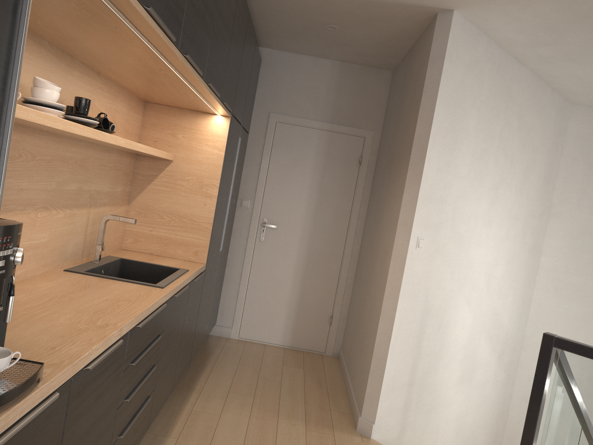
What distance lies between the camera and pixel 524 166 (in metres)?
4.19

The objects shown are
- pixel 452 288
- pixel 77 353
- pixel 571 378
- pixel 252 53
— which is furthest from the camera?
pixel 252 53

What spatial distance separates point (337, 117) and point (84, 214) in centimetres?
261

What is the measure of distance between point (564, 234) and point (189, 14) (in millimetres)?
4113

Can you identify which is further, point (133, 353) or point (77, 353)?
point (133, 353)

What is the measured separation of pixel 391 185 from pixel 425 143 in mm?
623

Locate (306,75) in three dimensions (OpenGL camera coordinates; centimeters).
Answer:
(9, 135, -470)

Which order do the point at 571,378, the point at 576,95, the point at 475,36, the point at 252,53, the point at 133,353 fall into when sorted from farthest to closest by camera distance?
the point at 576,95
the point at 252,53
the point at 475,36
the point at 571,378
the point at 133,353

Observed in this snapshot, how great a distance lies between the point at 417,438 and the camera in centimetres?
367

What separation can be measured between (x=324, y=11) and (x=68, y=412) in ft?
9.74

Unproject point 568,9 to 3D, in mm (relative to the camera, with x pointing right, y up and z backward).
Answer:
(1496, 1171, -2827)

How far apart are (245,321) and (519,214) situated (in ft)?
8.51

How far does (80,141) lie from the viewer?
2612 millimetres

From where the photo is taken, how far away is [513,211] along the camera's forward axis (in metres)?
4.19

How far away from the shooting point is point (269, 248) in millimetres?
4788

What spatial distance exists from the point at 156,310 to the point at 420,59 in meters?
2.39

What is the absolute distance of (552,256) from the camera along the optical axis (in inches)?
188

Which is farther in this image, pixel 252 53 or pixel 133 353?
pixel 252 53

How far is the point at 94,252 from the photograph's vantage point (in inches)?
121

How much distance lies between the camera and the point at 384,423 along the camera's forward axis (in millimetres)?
3325

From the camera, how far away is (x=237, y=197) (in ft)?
15.4

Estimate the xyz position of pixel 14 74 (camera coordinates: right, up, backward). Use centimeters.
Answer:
(-51, 27, -92)
